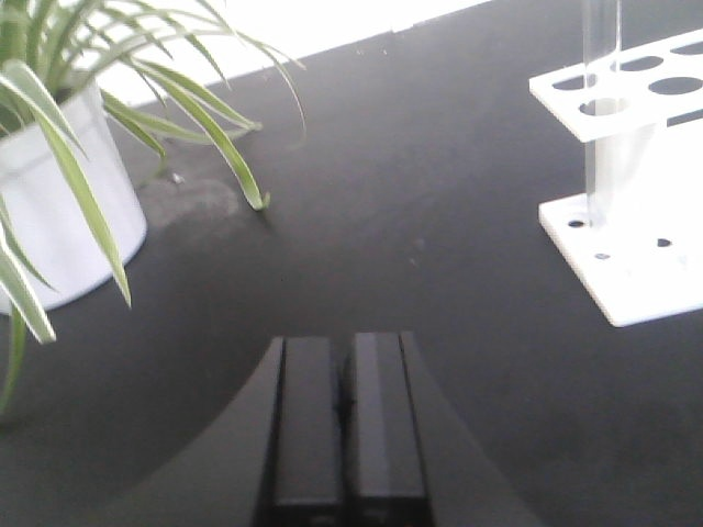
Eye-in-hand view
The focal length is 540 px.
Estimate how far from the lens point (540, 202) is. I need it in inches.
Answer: It's about 14.2 in away.
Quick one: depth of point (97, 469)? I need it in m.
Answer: Roughly 0.281 m.
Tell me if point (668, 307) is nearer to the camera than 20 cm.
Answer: no
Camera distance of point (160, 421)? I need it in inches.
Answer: 11.6 in from the camera.
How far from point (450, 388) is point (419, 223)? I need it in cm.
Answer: Around 14.2 cm, point to point.
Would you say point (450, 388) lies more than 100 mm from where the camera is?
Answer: yes
